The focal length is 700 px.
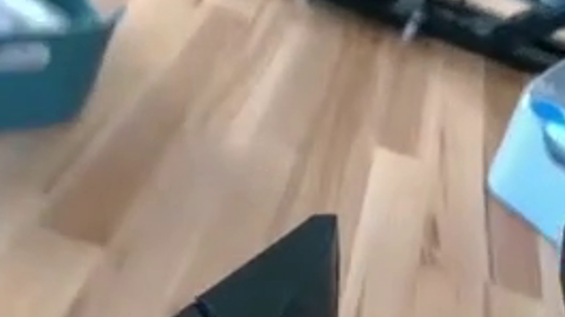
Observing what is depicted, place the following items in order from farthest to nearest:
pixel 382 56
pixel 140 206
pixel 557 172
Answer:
pixel 382 56 > pixel 557 172 > pixel 140 206

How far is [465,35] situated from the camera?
0.682 metres

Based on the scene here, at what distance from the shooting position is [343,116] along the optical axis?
0.549m

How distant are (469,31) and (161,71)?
0.320 m

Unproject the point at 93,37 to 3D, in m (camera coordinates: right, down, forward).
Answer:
(-0.107, -0.070, 0.418)

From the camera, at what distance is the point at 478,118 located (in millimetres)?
600

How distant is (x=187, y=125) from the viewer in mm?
494

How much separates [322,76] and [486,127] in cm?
15.2

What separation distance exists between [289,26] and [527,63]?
0.249 m

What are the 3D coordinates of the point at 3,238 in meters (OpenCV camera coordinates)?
(-0.144, 0.042, 0.389)

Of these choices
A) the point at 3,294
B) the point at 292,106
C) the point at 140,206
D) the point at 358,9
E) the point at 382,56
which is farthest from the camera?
the point at 358,9

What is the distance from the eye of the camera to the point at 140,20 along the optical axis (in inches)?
22.69

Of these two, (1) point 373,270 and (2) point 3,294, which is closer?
(2) point 3,294

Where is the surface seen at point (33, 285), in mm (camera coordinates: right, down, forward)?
(-123, 64, 372)

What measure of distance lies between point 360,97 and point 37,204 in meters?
0.271

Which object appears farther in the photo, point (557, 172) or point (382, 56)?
point (382, 56)

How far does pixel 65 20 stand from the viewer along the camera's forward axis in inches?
18.77

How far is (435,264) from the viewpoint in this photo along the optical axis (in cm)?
45.1

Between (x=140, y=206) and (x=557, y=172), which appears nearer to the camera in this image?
(x=140, y=206)

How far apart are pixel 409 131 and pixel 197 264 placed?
229mm

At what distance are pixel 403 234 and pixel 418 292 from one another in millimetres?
48

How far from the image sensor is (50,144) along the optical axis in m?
0.449

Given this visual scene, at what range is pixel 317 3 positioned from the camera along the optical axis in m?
0.684
